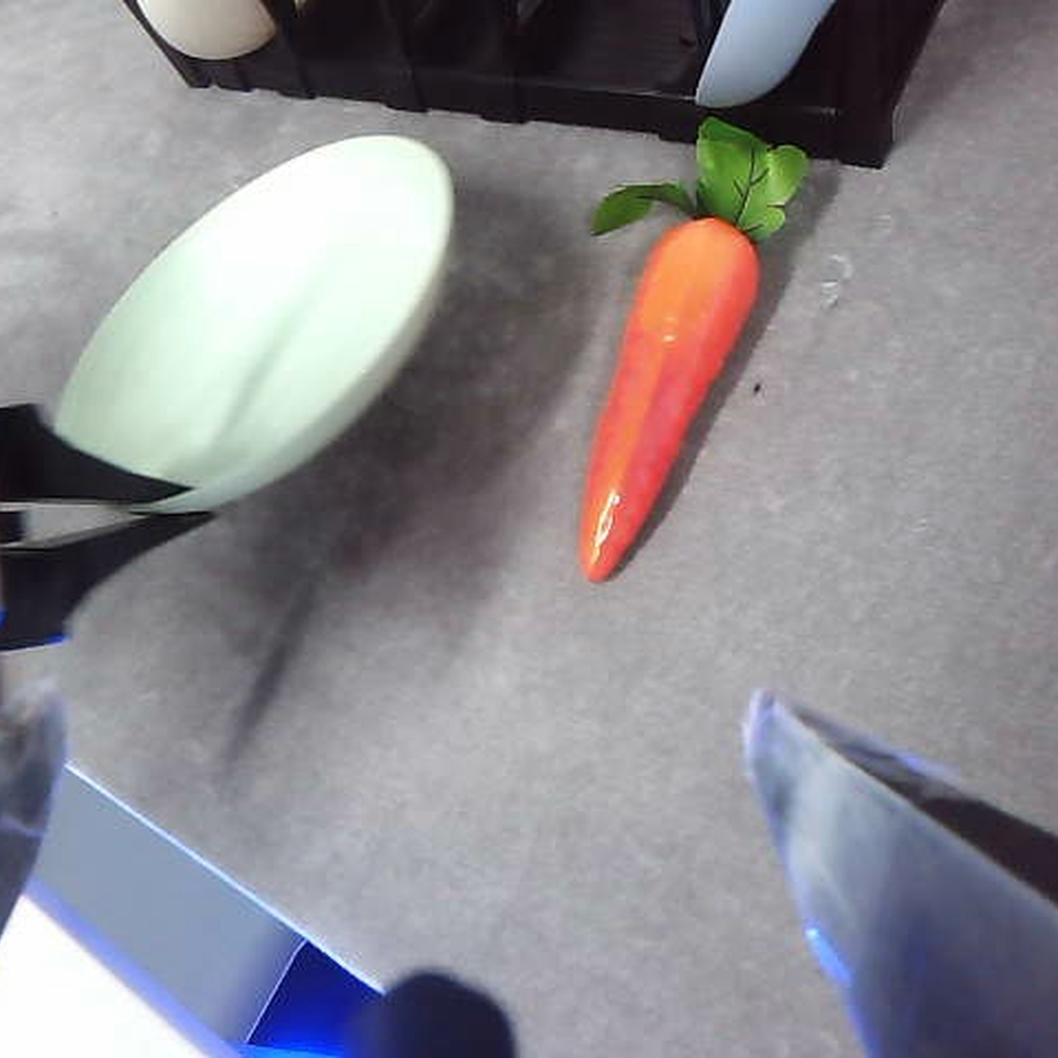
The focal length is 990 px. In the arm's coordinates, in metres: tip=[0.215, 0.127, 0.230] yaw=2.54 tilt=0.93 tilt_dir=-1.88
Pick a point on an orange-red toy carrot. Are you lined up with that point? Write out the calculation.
Orange-red toy carrot: at (660, 386)
Where the gripper would land if lowered straight down: (656, 928)
Error right in the image: about 0.025 m
Error up in the image: about 0.179 m
Image right, in the arm's axes = (cos(yaw), sin(yaw)) = (cos(2.54), sin(2.54)) = (-0.824, 0.566)
Image up, in the arm's axes = (-sin(yaw), cos(yaw)) = (-0.566, -0.824)
Move = error right * image right + error up * image up = 0.025 * (-0.824, 0.566) + 0.179 * (-0.566, -0.824) = (-0.122, -0.133) m
New position = tip + move = (0.215, 0.127) + (-0.122, -0.133) = (0.093, -0.006) m
Distance to move = sqrt((-0.122)^2 + (-0.133)^2) = 0.180 m
Lined up (within 0.02 m)? 0.180 >= 0.02, so no
